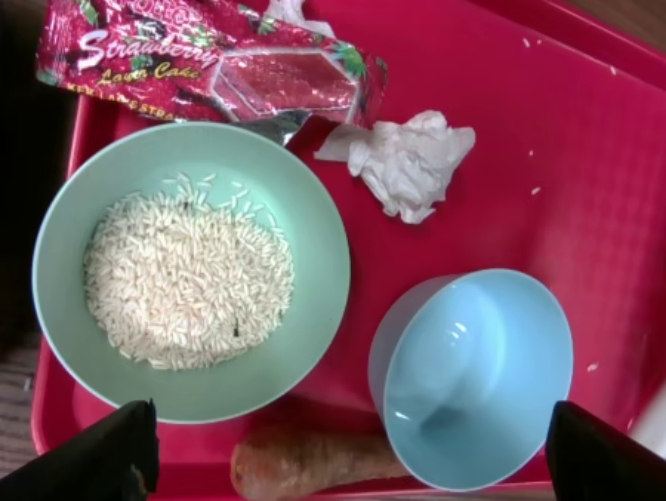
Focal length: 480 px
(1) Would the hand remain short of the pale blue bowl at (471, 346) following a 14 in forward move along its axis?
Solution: no
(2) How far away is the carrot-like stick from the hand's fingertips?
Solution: about 5.7 in
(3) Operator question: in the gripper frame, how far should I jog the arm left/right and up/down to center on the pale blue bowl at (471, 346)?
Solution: 2.8 in right / 4.2 in down
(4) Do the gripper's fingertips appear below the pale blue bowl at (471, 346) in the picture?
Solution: yes
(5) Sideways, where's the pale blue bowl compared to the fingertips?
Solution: 2.8 in right
